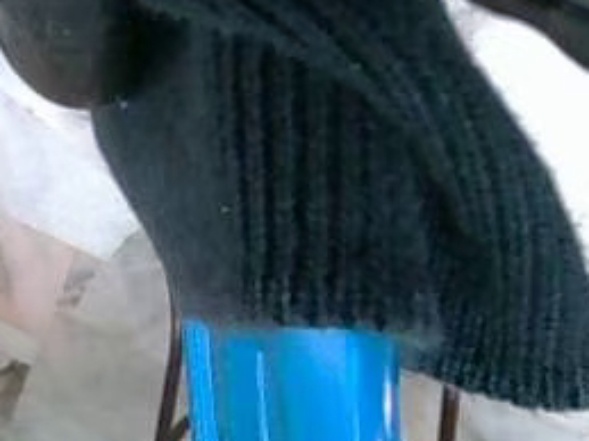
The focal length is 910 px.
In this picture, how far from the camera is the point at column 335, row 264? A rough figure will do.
0.06 m

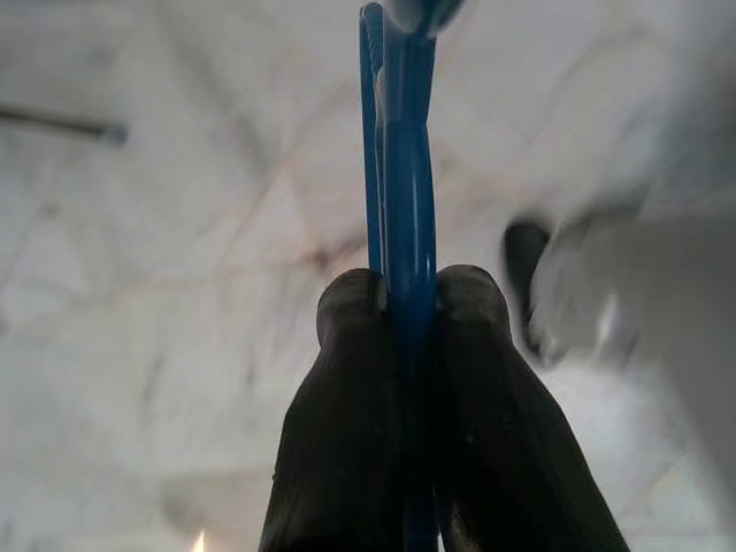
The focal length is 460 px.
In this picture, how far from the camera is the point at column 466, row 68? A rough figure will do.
0.56 m

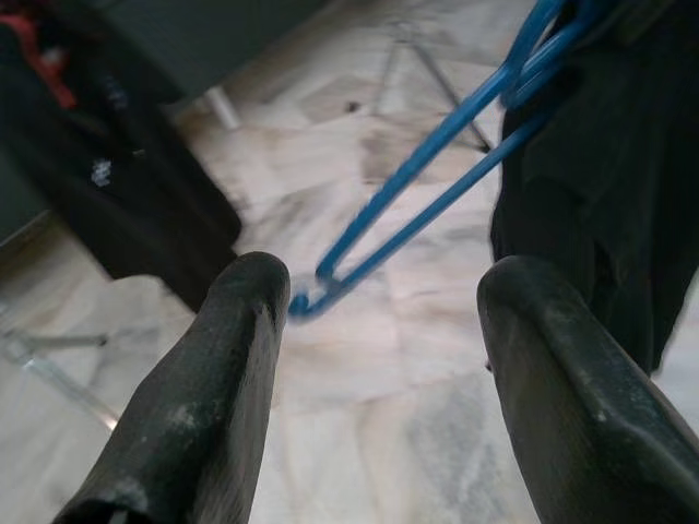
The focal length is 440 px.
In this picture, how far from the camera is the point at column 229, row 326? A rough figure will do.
0.07 m

